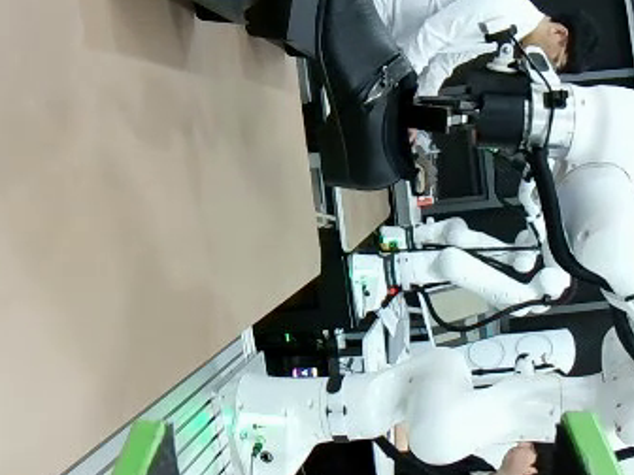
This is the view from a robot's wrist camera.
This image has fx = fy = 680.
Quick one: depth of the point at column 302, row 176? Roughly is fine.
The camera is 1.2 m from the point at column 302, row 176.
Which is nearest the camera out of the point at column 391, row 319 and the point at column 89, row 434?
I'd say the point at column 89, row 434.
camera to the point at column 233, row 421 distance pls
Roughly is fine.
1.1 m.
